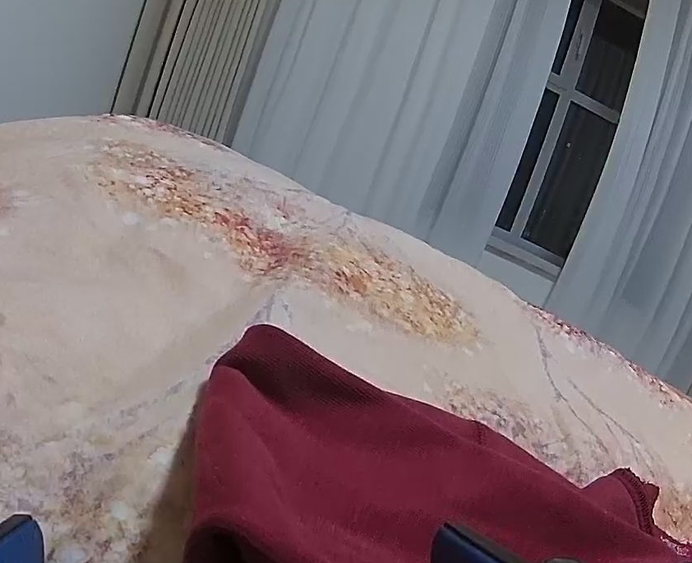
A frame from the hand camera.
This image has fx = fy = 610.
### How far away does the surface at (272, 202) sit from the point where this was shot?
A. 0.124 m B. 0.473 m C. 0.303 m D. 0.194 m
B.

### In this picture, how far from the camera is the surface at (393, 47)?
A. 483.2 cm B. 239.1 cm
B.

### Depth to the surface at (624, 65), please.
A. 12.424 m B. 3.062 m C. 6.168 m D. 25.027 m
B.

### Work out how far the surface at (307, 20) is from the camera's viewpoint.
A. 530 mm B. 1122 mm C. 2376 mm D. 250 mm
C.

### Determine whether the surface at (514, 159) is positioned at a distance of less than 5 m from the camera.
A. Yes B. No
A.

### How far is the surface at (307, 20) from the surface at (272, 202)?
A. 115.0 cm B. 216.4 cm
B.

